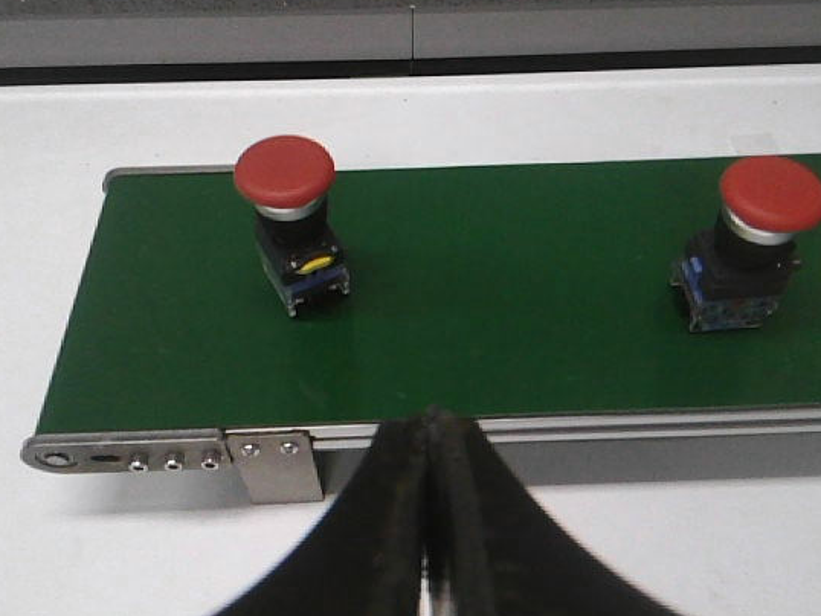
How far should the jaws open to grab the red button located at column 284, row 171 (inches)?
That'd be about 1.5 inches.
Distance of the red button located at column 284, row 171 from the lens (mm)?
About 285 millimeters.
